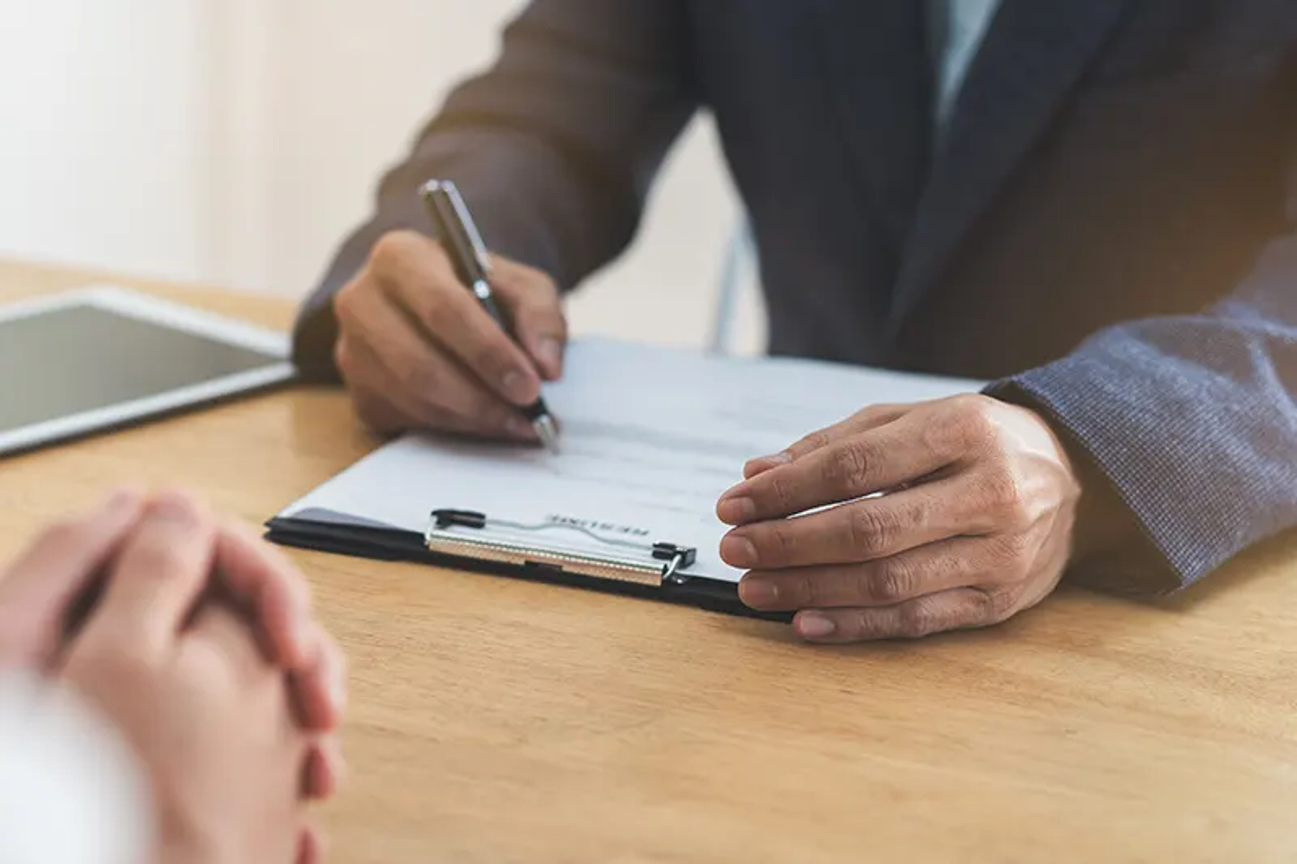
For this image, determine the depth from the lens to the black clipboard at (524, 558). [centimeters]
~89.9 centimeters
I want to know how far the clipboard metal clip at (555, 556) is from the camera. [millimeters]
~895 millimeters
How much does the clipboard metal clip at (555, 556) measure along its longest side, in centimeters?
~10.0 centimeters
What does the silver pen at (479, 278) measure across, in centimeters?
~1.2 centimeters
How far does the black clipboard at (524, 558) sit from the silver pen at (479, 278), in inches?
~7.8 inches
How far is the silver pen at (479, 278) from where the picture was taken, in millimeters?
~1057 millimeters
